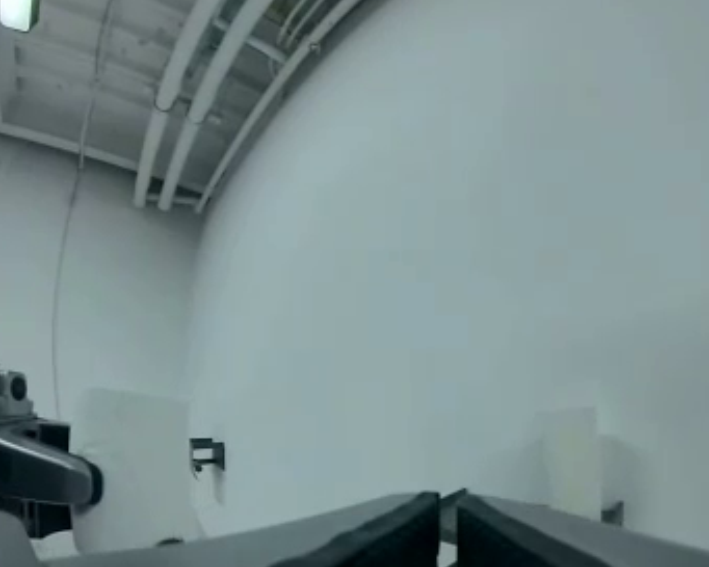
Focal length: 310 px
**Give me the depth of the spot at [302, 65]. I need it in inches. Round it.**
About 63 inches.

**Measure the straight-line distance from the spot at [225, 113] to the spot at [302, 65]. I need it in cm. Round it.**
About 70 centimeters.

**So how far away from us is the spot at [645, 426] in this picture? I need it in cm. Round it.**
About 18 centimeters.

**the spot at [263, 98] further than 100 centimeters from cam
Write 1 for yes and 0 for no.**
1

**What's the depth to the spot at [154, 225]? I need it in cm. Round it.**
About 235 centimeters.

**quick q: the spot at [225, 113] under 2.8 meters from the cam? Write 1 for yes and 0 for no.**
1

